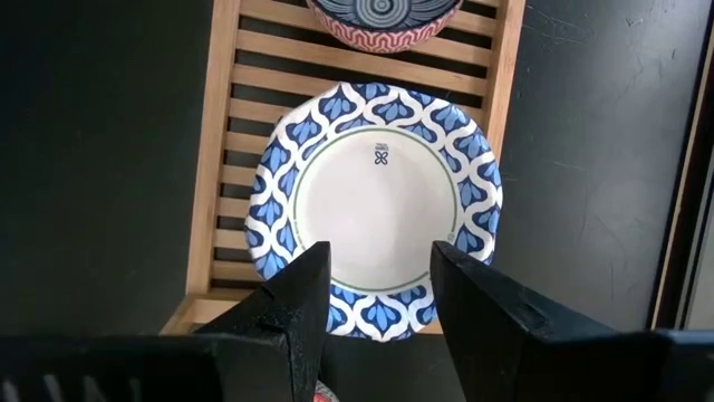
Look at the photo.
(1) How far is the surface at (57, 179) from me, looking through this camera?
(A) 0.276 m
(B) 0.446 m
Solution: (A) 0.276 m
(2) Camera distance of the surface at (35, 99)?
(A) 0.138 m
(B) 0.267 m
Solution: (B) 0.267 m
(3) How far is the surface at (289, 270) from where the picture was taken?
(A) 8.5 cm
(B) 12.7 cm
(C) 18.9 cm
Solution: (A) 8.5 cm
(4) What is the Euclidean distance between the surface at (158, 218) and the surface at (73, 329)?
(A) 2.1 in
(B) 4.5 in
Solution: (B) 4.5 in
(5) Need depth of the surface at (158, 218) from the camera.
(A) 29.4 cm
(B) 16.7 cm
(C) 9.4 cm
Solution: (A) 29.4 cm
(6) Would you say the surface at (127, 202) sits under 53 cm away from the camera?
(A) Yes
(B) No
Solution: (A) Yes
